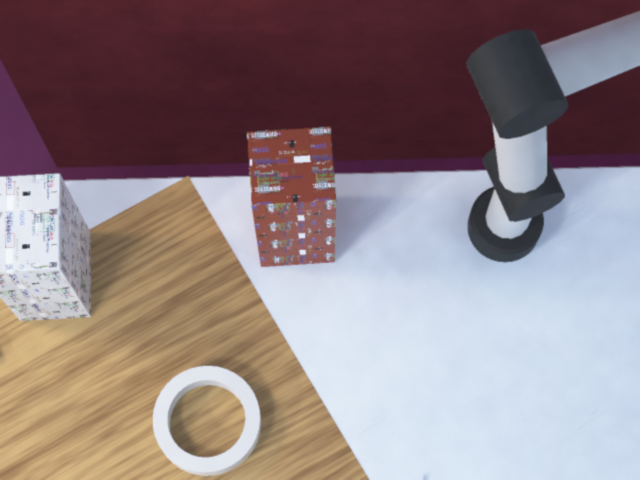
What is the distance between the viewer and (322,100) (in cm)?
184.5

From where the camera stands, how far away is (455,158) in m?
2.063

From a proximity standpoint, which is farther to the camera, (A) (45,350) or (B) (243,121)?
(B) (243,121)

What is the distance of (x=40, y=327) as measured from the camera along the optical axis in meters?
1.361

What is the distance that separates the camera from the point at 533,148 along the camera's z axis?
3.624ft

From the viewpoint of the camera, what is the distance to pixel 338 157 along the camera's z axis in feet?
6.722

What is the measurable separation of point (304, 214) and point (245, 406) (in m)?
0.210

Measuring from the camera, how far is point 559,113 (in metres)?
1.018

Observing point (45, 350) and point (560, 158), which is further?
point (560, 158)

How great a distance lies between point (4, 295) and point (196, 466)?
0.804 feet

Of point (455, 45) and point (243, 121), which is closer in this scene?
point (455, 45)

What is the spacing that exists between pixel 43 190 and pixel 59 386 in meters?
0.225

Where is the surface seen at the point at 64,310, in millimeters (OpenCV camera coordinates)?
(-253, 70, 1335)

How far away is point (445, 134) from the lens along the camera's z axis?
1972 millimetres

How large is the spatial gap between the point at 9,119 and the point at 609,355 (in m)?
1.107

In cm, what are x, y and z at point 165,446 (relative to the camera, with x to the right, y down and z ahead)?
(-14.9, 19.9, 129.9)

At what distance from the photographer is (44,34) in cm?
163.7
